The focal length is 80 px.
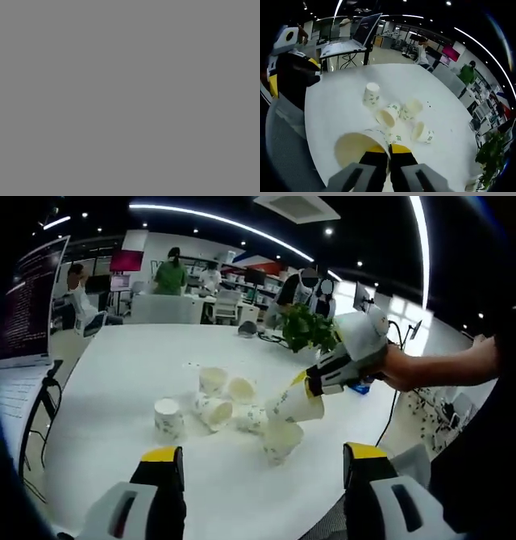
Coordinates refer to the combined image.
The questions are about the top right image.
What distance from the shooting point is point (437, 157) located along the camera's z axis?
255 mm

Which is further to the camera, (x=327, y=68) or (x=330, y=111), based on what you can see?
(x=327, y=68)

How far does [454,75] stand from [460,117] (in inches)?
20.27

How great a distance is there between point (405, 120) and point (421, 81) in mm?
454

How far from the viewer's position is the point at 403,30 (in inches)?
146.85

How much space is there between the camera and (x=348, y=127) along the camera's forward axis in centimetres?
25.7

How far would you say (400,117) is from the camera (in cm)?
34.1

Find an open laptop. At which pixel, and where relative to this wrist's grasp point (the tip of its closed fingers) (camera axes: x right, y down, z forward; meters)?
(364, 32), offset (-0.151, -0.477, 0.234)

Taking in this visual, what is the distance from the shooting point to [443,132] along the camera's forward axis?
356mm

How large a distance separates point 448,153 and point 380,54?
3604 mm

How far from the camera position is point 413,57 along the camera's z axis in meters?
3.859

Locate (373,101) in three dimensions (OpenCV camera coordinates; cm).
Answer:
(-5.8, -0.2, 31.7)

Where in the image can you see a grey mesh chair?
(284, 132)

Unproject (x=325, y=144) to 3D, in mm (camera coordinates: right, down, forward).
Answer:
(-201, 132, 190)

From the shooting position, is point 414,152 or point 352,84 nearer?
point 414,152

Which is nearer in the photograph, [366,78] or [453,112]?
[366,78]

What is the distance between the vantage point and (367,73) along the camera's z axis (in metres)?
0.504

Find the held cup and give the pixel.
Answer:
(358, 146)

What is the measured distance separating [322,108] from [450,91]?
113.2cm

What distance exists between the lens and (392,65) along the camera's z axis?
703 mm
